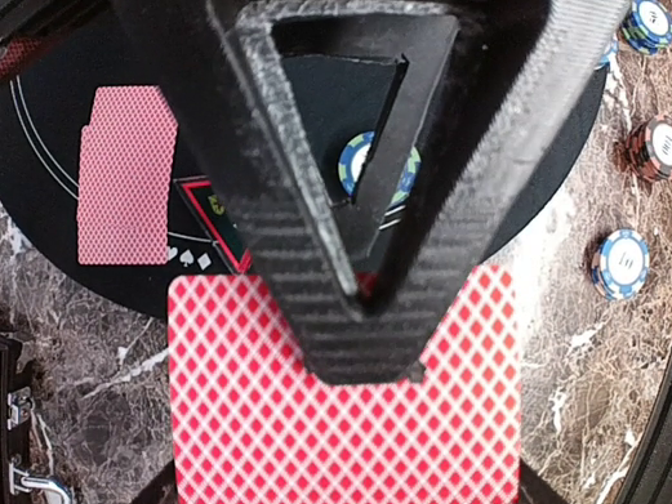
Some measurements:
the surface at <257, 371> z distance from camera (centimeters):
7.4
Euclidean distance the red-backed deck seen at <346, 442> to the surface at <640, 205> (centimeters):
27.1
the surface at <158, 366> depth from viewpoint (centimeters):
24.8
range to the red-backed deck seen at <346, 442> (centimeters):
7.1
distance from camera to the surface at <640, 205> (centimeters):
24.4
